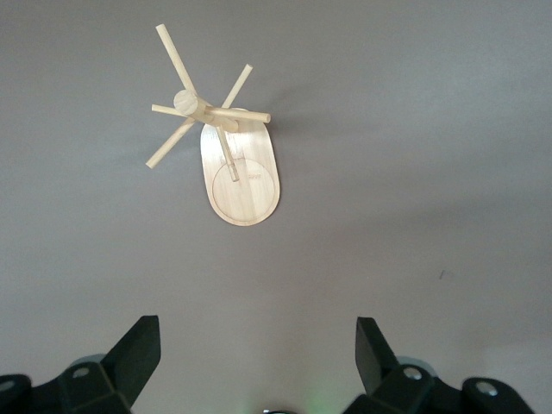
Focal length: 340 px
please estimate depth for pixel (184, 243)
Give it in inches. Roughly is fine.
26 inches.
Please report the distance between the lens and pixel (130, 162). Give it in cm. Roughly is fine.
64 centimetres.
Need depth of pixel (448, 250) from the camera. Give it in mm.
652 millimetres.
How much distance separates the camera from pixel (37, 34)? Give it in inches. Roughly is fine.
24 inches.
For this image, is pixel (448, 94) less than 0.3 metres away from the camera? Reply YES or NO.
NO.
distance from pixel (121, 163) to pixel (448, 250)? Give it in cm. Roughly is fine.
66 centimetres.
